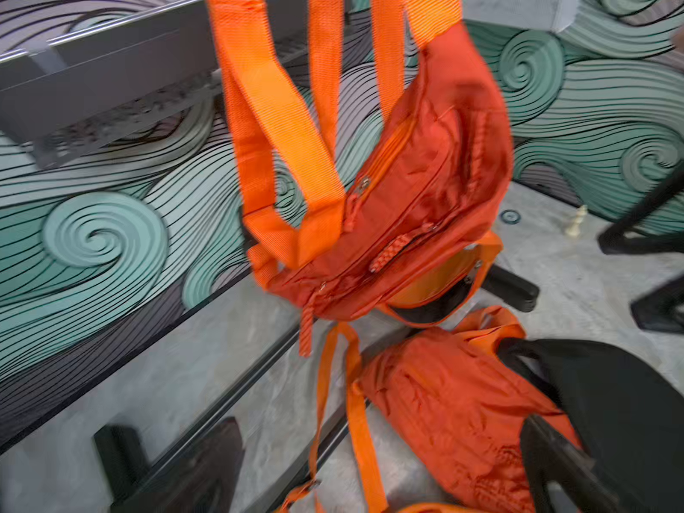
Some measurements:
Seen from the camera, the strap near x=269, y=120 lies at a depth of 20.2 centimeters.
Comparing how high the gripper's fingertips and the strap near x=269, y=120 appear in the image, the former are lower.
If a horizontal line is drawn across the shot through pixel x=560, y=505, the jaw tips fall above it.
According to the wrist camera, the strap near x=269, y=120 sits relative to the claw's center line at 8.0 centimeters up.
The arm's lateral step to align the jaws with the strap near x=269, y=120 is 7.7 centimeters left.
